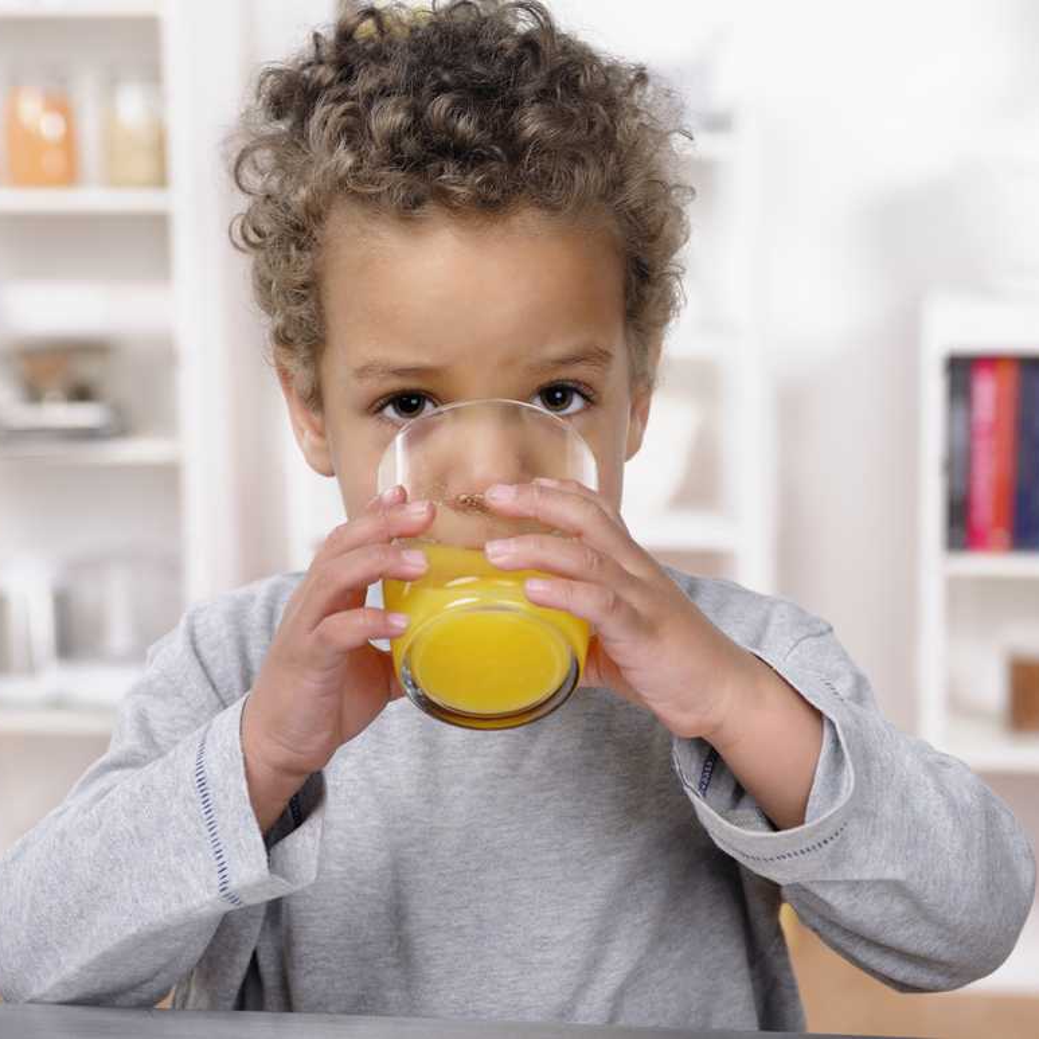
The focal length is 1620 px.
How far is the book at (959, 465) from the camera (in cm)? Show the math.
Edge pixels: (959, 357), (954, 550)
Physical size: about 29.3 cm
Apparent size = sqrt((959 - 954)^2 + (550 - 357)^2) = 193 px
Depth = focal length * physical size / apparent size = 1620 * 29.3 / 193 = 245.9 cm
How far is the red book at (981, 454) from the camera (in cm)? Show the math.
Edge pixels: (985, 358), (980, 550)
Physical size: about 28.9 cm
Apparent size = sqrt((985 - 980)^2 + (550 - 358)^2) = 192 px
Depth = focal length * physical size / apparent size = 1620 * 28.9 / 192 = 243.8 cm
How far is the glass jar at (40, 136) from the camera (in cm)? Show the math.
Edge pixels: (42, 85), (42, 188)
Physical size: about 16.4 cm
Apparent size = 188 - 85 = 103 px
Depth = focal length * physical size / apparent size = 1620 * 16.4 / 103 = 257.9 cm
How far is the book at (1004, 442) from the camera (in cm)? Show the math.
Edge pixels: (1008, 358), (1004, 552)
Physical size: about 29.1 cm
Apparent size = sqrt((1008 - 1004)^2 + (552 - 358)^2) = 194 px
Depth = focal length * physical size / apparent size = 1620 * 29.1 / 194 = 243.0 cm
